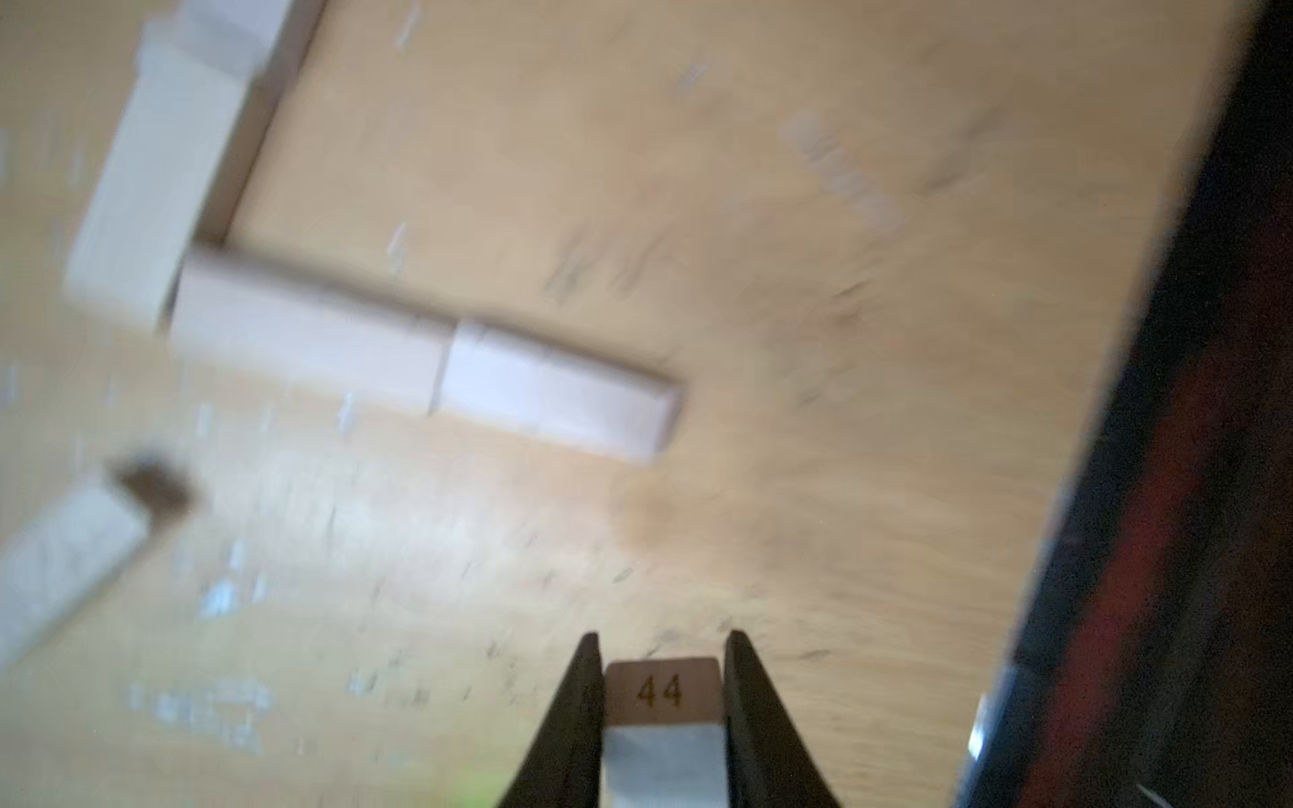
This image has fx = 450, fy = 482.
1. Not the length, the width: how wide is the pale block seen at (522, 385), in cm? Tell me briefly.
Approximately 3.4 cm.
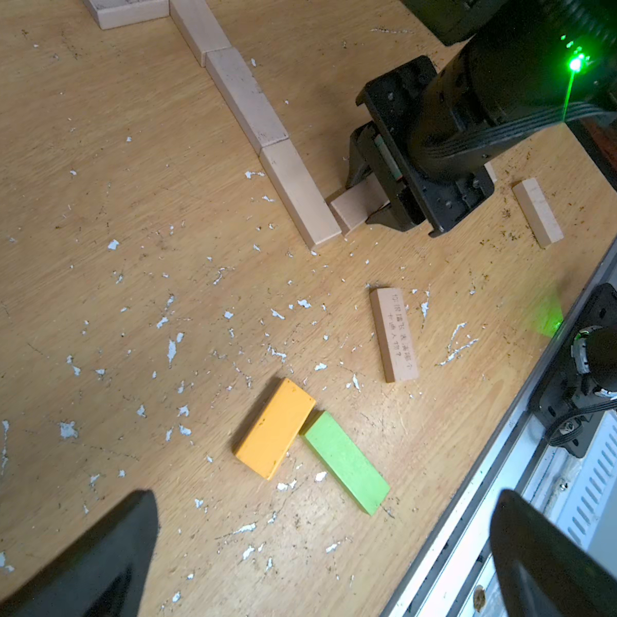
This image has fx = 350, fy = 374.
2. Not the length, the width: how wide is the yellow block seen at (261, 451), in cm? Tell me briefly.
Approximately 2.8 cm.
